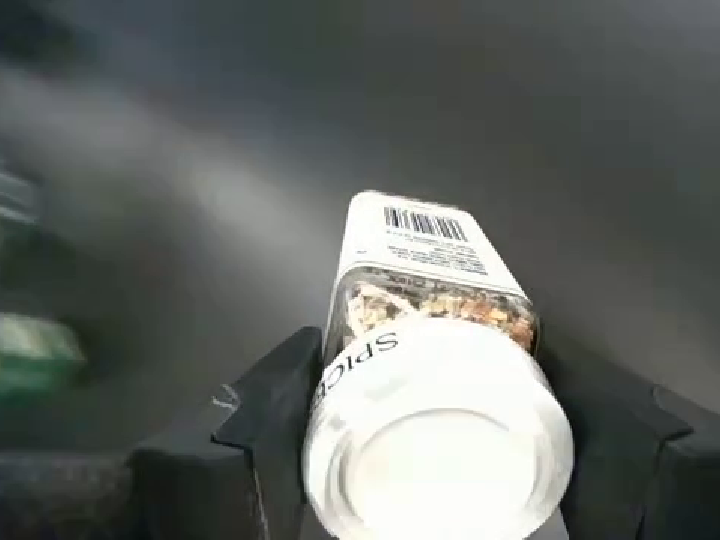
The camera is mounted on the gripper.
(1) Which has the larger depth value, the spot at (386, 320) or the white-lidded spice jar at (432, 381)?
Solution: The spot at (386, 320).
(2) Tell me how far into the scene the spot at (95, 327) sits, measured from the camera. Measure in cm.
Solution: About 39.0 centimeters.
(3) Length of the straight line joining the white-lidded spice jar at (432, 381) and the spot at (416, 342)? Measure in cm.
Solution: About 0.7 centimeters.
